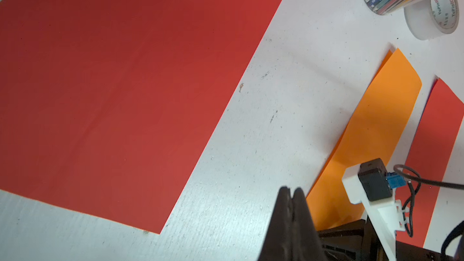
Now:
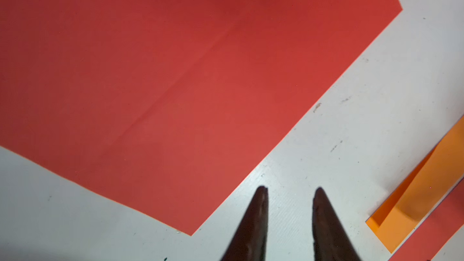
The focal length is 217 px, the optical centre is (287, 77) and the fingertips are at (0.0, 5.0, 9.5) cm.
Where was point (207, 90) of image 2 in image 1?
[138, 97]
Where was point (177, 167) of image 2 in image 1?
[129, 168]
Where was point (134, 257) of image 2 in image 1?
out of view
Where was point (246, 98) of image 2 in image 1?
[174, 95]
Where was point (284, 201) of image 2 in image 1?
[242, 179]
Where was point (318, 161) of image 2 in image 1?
[261, 134]
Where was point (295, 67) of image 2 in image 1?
[209, 60]
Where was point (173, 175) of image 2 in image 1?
[127, 176]
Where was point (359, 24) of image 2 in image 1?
[250, 16]
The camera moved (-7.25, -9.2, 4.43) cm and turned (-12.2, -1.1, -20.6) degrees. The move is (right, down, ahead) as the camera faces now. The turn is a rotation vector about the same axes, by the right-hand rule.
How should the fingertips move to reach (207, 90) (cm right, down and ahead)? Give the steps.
Same point in image 1: (138, 97)
Lens distortion: small
Without the rotation = (138, 97) rotated by (12.2, 1.1, 20.6) degrees = (151, -2)
Parallax in y = -2 - 90 = -92 px
Pixels from centre = -2 - 77 = -79 px
Depth = (focal length × move down - pixels from centre × move ahead) / parallax = (217 × (-9.2) - (-79) × 4.43) / (-92) = (-1996.4 - (-349.97)) / (-92) = -1646.43 / (-92) = 17.9 cm
Right of the camera = (x - centre x) × depth / focal length = (207 - 287) × 17.9 / 217 = -6.6 cm
Down from the camera = (y - centre y) × depth / focal length = (90 - 77) × 17.9 / 217 = 1.1 cm
Offset = (right, down, depth) - fingertips = (-6.6, 1.1, 17.9) - (0.0, 5.0, 9.5) = (-6.6, -3.9, 8.4) cm
Between the fingers? no
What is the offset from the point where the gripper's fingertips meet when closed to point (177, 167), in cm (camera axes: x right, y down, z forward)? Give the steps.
Same point in image 1: (129, 168)
Lens distortion: small
Without the rotation = (129, 168) rotated by (12.2, 1.1, 20.6) degrees = (128, 61)
Parallax in y = 61 - 167 = -106 px
Pixels from centre = 61 - 77 = -16 px
Depth = (focal length × move down - pixels from centre × move ahead) / parallax = (217 × (-9.2) - (-16) × 4.43) / (-106) = (-1996.4 - (-70.88)) / (-106) = -1925.52 / (-106) = 18.2 cm
Right of the camera ≈ -9.2 cm
Down from the camera ≈ 7.1 cm
Offset = (right, down, depth) - fingertips = (-9.2, 7.1, 18.2) - (0.0, 5.0, 9.5) = (-9.2, 2.1, 8.7) cm
Between the fingers? no
